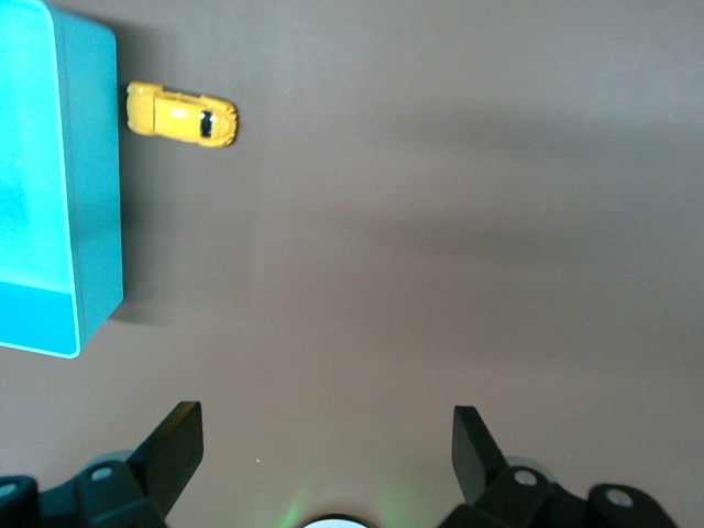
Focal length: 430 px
Lateral offset, tool tip to the yellow beetle car? Measure in millimeters.
=> 133 millimeters left.
Question for the scene: gripper goes 180 millimeters ahead in its facing direction — is the yellow beetle car still beyond it?
=> Yes.
How far above or below the gripper's pointing line does the yellow beetle car sit in the in-hand camera? Measure in millimeters.
=> 181 millimeters up.
